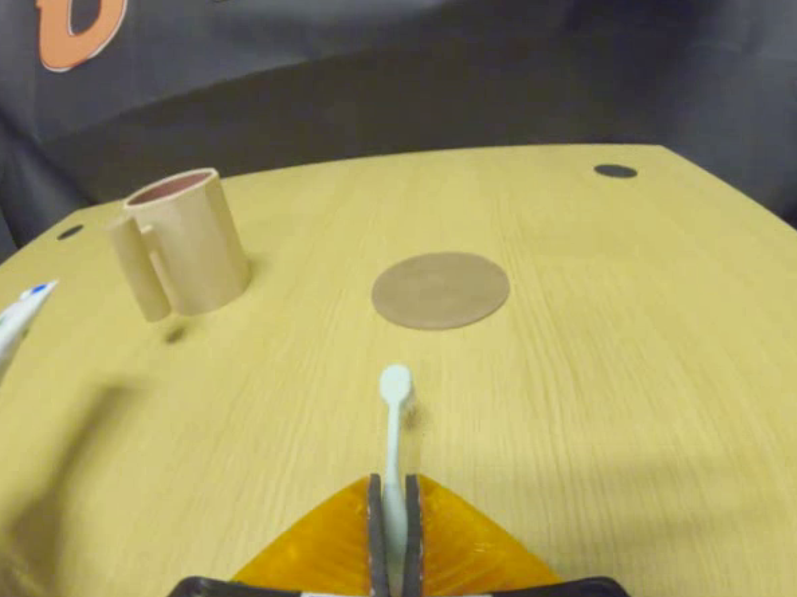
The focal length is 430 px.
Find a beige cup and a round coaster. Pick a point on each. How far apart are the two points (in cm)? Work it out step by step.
Beige cup: pixel (175, 232), depth ≈ 27.4 cm
Round coaster: pixel (443, 289), depth ≈ 29.2 cm
Gap across the image ≈ 19.7 cm
Depth gap = 29.2 - 27.4 = 1.8 cm
Total distance = √(gap across the image² + depth gap²) = √(19.7² + 1.8²) = 19.8 cm
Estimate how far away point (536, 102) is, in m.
0.524
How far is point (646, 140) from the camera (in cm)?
52.3
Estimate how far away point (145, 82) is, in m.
0.551
